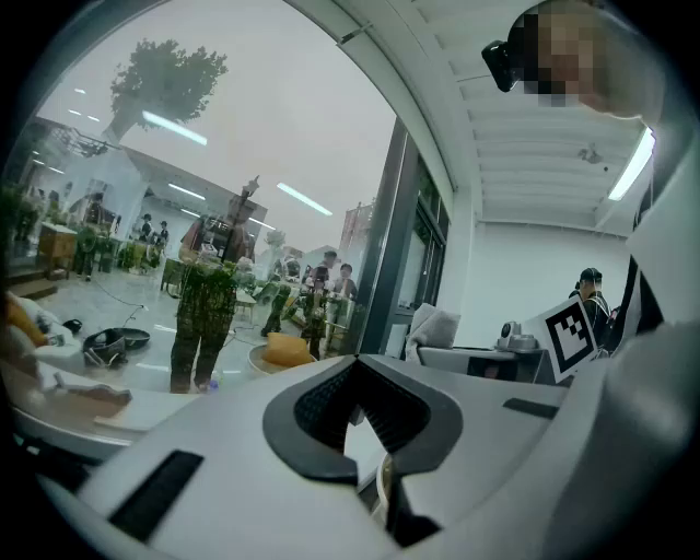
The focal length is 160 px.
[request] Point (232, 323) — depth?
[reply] 540 mm
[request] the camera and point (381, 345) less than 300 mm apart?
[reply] Nope
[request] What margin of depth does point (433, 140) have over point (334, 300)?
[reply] 222 mm
